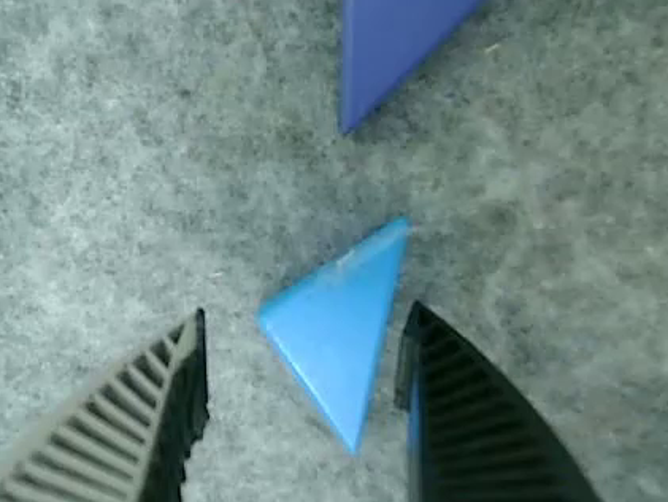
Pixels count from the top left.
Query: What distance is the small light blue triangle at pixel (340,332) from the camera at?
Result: ~138 mm
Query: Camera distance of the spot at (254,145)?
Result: ~137 mm
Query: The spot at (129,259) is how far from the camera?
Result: ~140 mm
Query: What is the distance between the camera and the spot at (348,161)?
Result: ~139 mm
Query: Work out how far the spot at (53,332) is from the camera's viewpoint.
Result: ~143 mm
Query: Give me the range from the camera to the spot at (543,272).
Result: ~146 mm
